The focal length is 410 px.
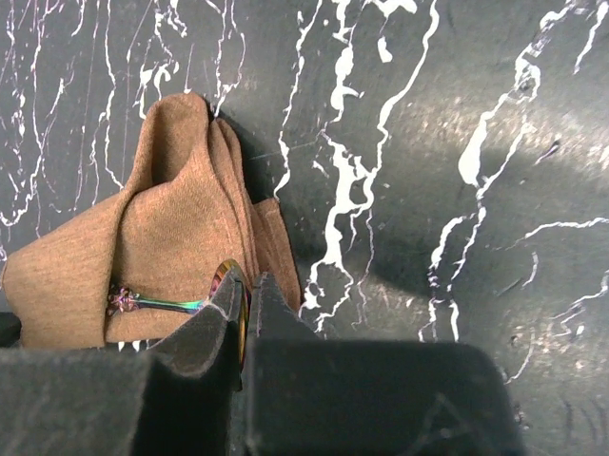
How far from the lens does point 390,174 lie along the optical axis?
0.204m

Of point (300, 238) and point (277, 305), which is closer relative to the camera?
point (277, 305)

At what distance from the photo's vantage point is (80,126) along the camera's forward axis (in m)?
0.278

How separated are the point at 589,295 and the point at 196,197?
180mm

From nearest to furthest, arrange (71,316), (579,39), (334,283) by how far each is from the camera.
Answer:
(579,39) → (334,283) → (71,316)

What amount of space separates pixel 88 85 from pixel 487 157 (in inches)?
9.88

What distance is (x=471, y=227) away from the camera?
0.637ft

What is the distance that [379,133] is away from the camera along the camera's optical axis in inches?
8.02

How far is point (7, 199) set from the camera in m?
0.320

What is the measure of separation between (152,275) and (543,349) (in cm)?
20.5

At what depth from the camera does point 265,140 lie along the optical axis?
0.742 ft

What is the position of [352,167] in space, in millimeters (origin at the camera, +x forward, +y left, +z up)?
(211, -24, 30)

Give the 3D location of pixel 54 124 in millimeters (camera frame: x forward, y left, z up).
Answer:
(287, 183, 76)

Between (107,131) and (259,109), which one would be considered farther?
(107,131)

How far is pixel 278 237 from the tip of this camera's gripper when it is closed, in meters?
0.078

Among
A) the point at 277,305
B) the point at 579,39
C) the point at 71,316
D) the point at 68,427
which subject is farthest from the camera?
the point at 71,316

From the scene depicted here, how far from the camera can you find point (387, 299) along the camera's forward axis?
21.3 centimetres

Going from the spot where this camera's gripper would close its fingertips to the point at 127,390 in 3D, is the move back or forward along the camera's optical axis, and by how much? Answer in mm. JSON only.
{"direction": "back", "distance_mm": 117}

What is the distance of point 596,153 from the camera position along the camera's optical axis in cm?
17.3

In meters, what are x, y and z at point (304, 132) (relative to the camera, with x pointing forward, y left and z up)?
(0.217, 0.000, 0.050)

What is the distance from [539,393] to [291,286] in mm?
125

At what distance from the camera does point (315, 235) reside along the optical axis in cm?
22.3

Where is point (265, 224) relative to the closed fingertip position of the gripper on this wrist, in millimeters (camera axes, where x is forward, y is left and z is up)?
(75, 1, 21)

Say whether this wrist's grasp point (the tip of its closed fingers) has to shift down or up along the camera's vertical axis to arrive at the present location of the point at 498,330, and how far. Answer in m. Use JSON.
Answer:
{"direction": "down", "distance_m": 0.028}

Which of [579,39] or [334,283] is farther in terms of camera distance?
[334,283]

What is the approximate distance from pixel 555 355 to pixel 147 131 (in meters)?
0.228
